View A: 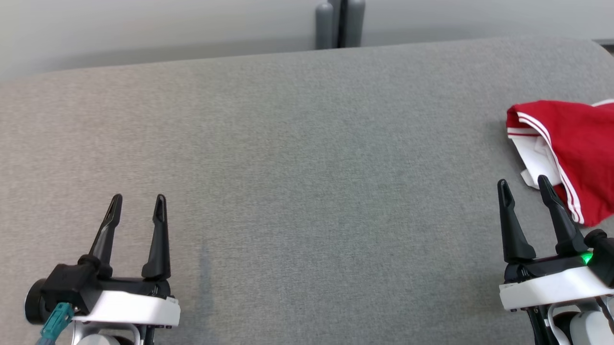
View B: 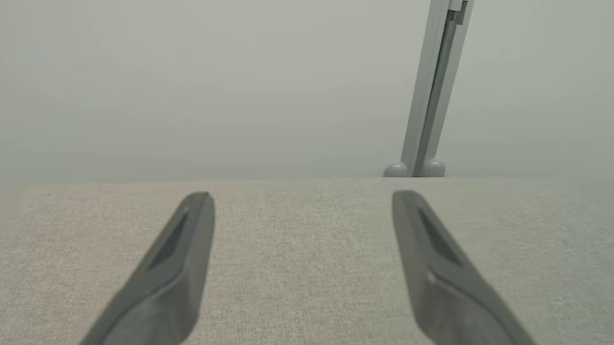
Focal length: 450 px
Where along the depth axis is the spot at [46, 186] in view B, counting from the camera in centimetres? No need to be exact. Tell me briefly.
Roughly 41 cm from the viewpoint.

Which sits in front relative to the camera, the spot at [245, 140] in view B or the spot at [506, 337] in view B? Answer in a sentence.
The spot at [506, 337] in view B is closest.

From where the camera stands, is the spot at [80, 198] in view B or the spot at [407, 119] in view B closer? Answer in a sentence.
I'd say the spot at [80, 198] in view B.

